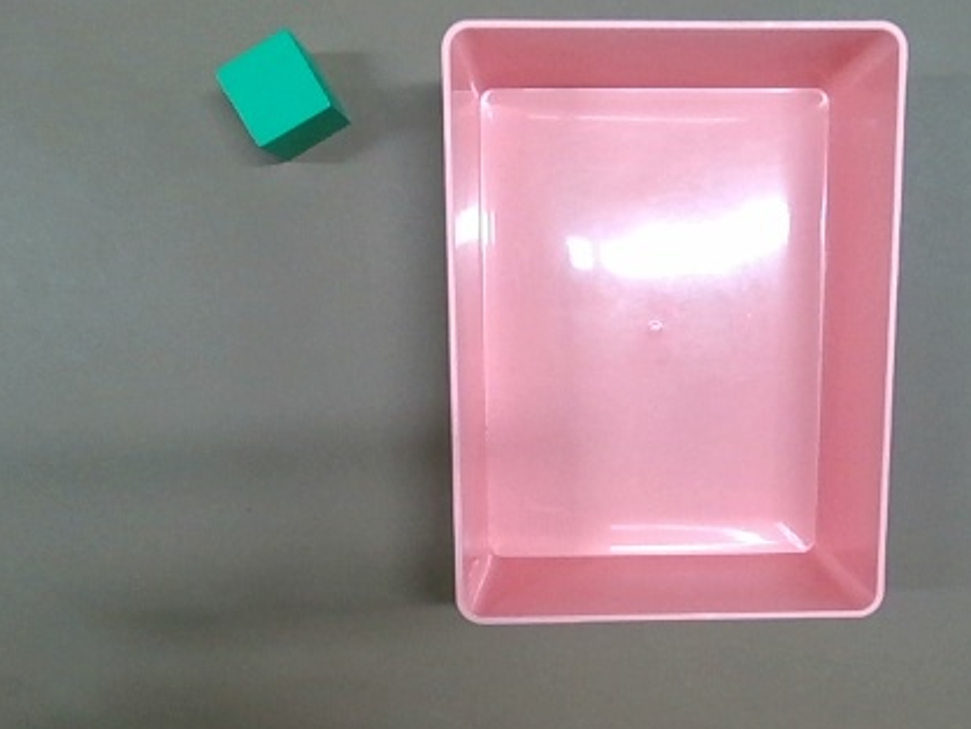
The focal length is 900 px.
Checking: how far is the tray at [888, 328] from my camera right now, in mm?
484 mm
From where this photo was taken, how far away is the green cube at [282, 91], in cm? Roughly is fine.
50 cm
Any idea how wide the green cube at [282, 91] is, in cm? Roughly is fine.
5 cm
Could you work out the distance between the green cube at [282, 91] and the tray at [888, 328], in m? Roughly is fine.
0.36 m
